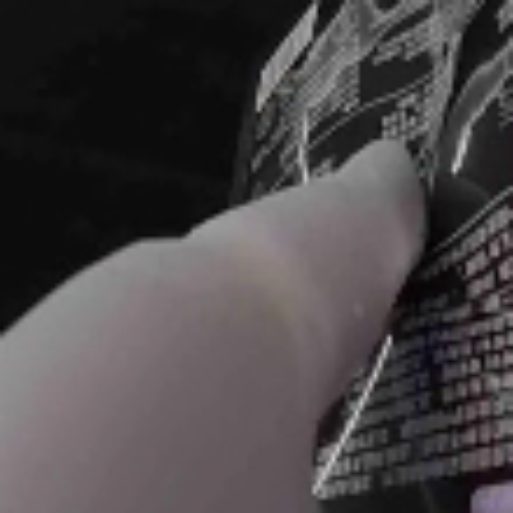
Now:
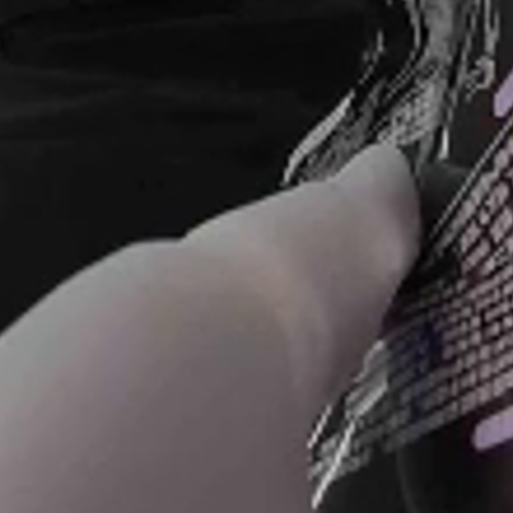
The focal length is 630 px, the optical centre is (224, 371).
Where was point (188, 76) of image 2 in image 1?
out of view
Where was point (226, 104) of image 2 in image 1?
out of view
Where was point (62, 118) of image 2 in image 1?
out of view
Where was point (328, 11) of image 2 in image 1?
out of view
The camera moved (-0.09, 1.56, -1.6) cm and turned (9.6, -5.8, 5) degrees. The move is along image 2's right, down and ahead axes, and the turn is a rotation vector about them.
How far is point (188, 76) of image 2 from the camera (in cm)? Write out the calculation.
Same point in image 1: out of view, so can't triangulate
Depth ≈ 118.1 cm
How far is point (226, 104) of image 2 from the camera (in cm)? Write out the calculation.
Same point in image 1: out of view, so can't triangulate
Depth ≈ 110.7 cm
